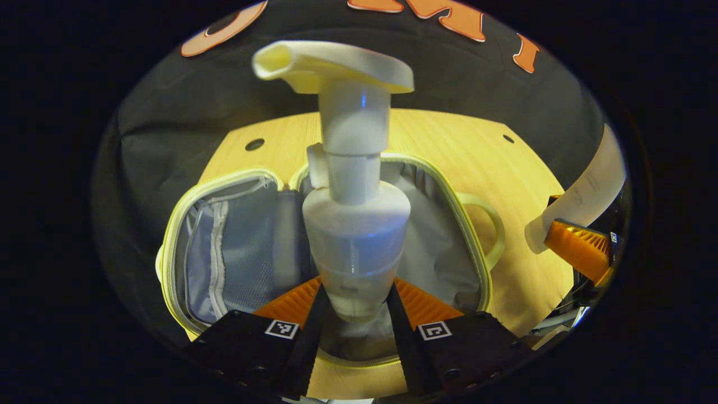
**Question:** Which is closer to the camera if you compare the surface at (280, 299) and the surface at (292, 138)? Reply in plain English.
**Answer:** the surface at (280, 299)

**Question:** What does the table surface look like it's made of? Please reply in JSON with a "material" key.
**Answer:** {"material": "wood"}

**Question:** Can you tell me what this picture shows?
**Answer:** A gripper with orange fingers holds a white pump bottle above an open zippered case on a light wooden table, with a dark backdrop behind it.

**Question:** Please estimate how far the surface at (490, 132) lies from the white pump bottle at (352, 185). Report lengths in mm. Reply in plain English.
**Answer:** Looks like 686 mm.

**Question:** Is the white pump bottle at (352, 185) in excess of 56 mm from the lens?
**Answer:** yes

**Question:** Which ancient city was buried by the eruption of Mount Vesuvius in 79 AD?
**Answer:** The Roman city of Pompeii was buried by that eruption, along with nearby Herculaneum.

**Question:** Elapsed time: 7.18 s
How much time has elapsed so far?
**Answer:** 7.18 seconds

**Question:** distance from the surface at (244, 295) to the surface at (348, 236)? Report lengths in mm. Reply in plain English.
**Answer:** Somewhere around 214 mm.

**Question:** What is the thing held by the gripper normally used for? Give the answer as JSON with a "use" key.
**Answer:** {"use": "dispensing a liquid or foam, such as soap or lotion, by pressing the top"}

